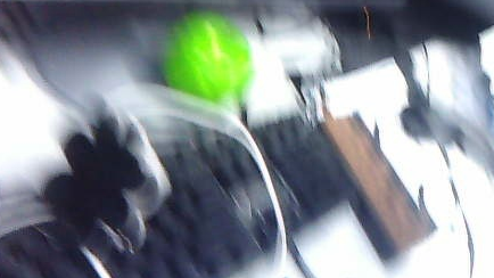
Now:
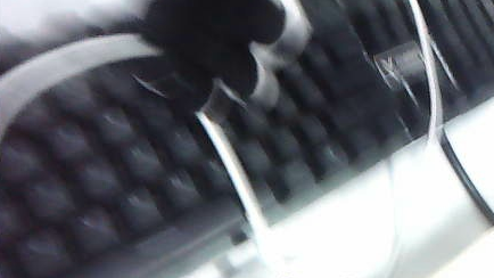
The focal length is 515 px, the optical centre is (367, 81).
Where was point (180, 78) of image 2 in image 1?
[74, 230]
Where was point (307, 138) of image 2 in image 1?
[176, 263]
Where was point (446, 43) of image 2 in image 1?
[288, 176]
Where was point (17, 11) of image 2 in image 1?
out of view
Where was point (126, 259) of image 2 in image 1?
out of view
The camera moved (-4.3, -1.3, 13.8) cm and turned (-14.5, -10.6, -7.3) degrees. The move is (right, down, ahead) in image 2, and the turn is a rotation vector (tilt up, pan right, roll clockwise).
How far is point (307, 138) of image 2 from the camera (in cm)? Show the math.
In image 1: (176, 263)
Lens distortion: small
Corrected for the turn = (176, 263) rotated by (14.5, 10.6, 7.3) degrees = (274, 103)
Parallax in y = 103 - 138 = -35 px
Pixels from centre = 103 - 81 = 22 px
Depth = (focal length · move down - pixels from centre · move ahead) / parallax = (515 · (-1.3) - 22 · 13.8) / (-35) = (-669.5 - 303.6) / (-35) = -973.1 / (-35) = 27.8 cm
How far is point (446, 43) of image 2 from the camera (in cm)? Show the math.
In image 1: (288, 176)
Lens distortion: small
Corrected for the turn = (288, 176) rotated by (14.5, 10.6, 7.3) degrees = (382, 40)
Parallax in x = 382 - 446 = -64 px
Pixels from centre = 382 - 367 = 15 px
Depth = (focal length · move right - pixels from centre · move ahead) / parallax = (515 · (-4.3) - 15 · 13.8) / (-64) = (-2214.5 - 207) / (-64) = -2421.5 / (-64) = 37.8 cm
